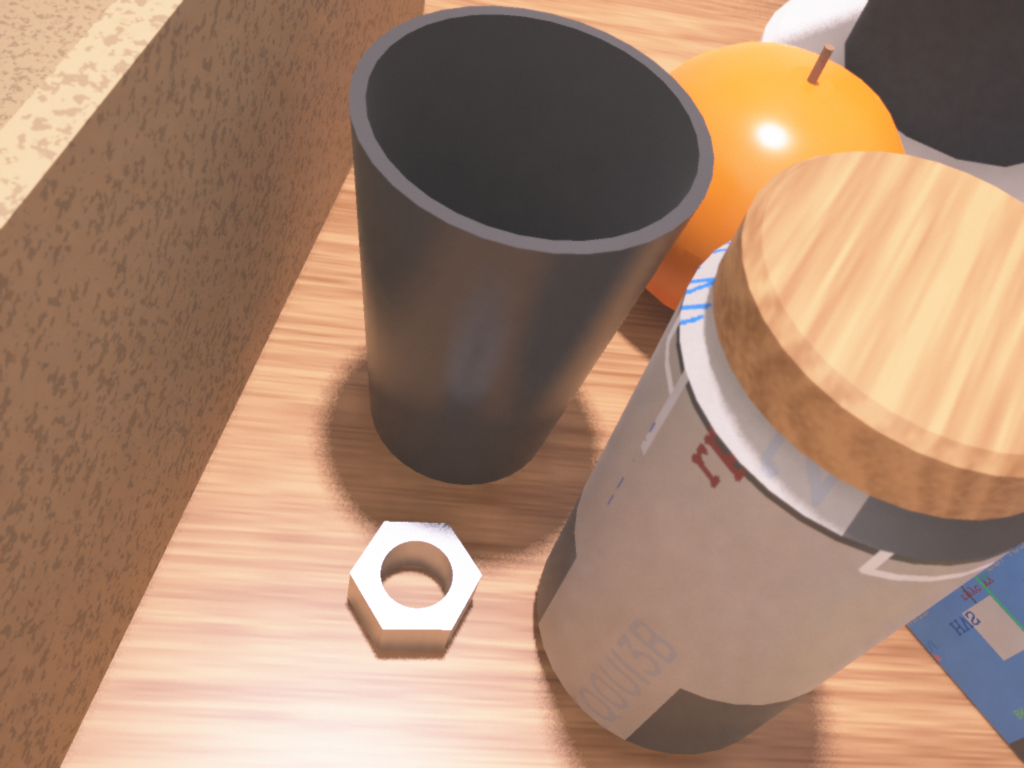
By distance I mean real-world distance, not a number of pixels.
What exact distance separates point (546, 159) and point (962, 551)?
0.131 metres

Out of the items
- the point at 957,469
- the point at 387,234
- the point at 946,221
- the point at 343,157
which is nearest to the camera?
the point at 957,469

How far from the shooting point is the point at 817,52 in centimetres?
32.8

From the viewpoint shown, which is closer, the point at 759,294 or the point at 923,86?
the point at 759,294

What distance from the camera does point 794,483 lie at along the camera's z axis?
125 millimetres

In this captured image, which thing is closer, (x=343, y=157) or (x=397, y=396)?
(x=397, y=396)

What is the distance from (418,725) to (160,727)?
0.054 meters

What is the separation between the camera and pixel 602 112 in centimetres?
20.5

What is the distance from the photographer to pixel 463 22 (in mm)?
191

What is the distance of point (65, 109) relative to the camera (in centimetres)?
12.3

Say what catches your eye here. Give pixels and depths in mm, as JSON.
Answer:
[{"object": "jar", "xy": [800, 453], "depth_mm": 125}]

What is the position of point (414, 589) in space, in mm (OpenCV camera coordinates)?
(-23, 49, 221)

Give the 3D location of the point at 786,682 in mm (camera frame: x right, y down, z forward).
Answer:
(49, 53, 166)

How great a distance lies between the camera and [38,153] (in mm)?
118

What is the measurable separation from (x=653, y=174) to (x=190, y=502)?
0.433 ft

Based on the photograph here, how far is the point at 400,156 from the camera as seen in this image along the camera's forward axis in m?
0.204

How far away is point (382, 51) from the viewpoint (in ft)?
0.586

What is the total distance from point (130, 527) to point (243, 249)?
0.065 metres
